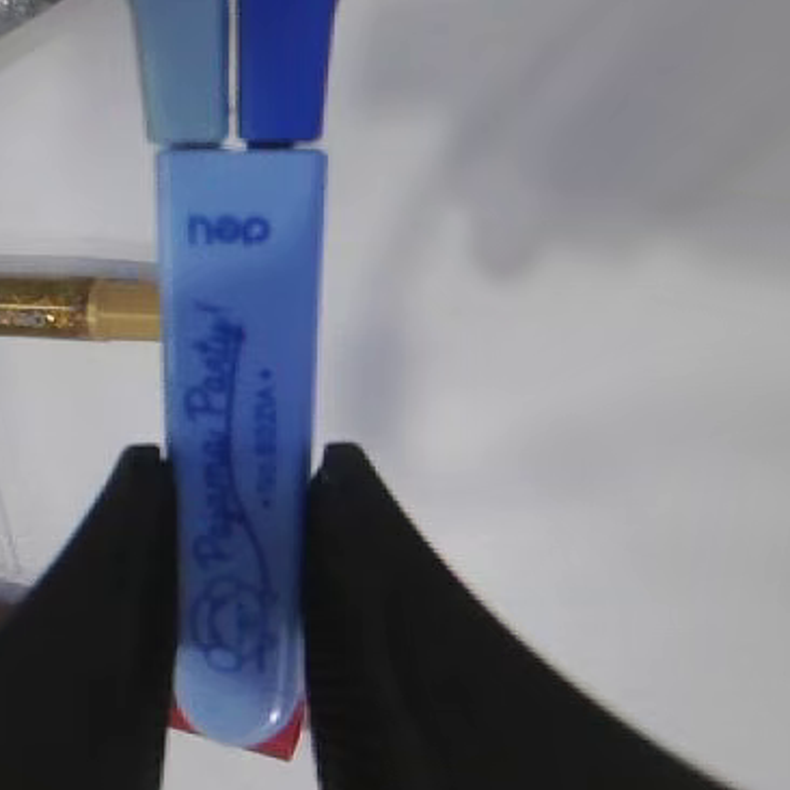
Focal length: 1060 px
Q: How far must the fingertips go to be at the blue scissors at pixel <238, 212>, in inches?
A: approx. 1.4 inches
